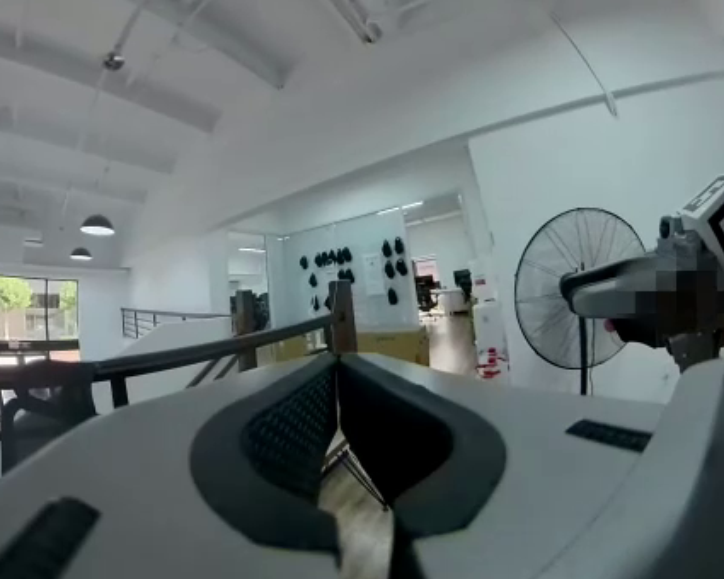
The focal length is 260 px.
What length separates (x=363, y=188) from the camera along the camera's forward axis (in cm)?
392.0

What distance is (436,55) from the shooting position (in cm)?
145.0

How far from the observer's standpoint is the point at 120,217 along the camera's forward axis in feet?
14.076

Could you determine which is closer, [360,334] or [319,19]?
[319,19]

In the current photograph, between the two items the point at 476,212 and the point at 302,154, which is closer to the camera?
the point at 302,154

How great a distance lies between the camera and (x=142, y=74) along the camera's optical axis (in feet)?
5.071

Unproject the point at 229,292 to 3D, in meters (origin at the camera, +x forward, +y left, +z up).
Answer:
(3.648, 2.004, -0.099)

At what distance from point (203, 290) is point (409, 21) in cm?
413.4

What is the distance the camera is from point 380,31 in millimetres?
1526

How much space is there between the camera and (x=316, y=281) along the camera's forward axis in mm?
4439

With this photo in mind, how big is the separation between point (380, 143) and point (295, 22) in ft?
4.914

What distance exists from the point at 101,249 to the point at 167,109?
14.130 feet

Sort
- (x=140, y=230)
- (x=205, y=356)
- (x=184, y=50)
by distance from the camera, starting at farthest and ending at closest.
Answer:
(x=140, y=230) > (x=184, y=50) > (x=205, y=356)

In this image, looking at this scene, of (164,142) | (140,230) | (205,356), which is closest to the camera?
(205,356)

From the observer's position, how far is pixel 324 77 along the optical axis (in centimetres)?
190.7

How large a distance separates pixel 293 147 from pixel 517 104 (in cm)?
191.6

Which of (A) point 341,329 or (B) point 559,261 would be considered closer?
(B) point 559,261

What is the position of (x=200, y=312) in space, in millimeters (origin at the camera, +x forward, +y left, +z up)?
(3506, 2410, -437)

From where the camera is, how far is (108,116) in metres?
1.877

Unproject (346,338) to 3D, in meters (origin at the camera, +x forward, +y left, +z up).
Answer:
(2.105, 0.120, -0.393)

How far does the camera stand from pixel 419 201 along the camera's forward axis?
3566 millimetres

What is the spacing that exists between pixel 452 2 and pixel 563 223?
201.0cm

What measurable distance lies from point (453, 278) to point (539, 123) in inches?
213.78
